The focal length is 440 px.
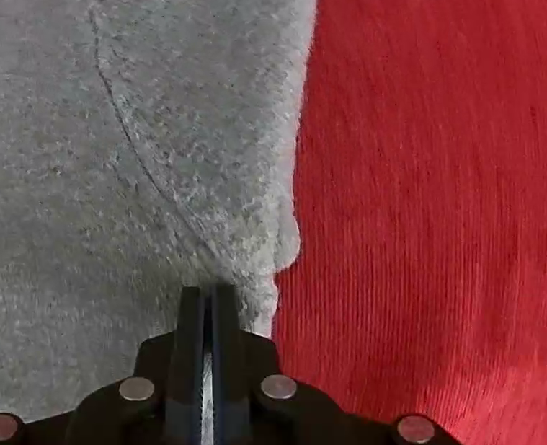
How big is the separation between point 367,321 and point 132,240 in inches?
3.36

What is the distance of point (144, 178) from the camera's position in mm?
117

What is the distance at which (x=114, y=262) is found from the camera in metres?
0.121

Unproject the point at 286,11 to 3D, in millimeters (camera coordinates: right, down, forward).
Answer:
(5, -57, 112)

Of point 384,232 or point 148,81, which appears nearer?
point 148,81

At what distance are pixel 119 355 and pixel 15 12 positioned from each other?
0.119 m

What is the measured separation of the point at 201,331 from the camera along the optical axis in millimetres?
100

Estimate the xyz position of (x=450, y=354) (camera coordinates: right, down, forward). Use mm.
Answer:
(65, 48, 148)

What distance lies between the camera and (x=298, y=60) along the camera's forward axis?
0.382 feet

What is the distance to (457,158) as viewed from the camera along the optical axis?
146mm

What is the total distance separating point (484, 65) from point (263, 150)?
0.093 metres

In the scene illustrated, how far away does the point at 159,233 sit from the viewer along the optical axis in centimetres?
11.9

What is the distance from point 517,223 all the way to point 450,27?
2.93 inches

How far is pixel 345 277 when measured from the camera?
153 millimetres

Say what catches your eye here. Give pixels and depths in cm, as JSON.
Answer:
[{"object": "garment", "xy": [46, 100], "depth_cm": 11.9}]

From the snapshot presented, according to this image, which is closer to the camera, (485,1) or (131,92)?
(131,92)

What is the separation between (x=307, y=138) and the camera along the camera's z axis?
0.151 m
